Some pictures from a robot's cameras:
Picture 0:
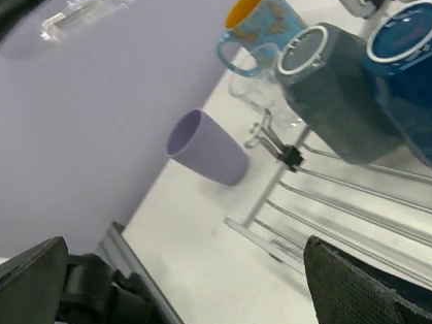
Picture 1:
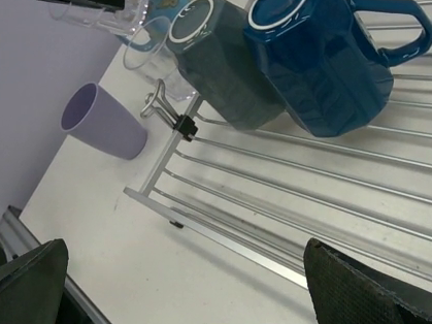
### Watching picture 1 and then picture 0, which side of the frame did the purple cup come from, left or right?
Left

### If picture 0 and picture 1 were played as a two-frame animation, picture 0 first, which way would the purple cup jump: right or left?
Left

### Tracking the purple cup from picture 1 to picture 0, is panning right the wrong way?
No

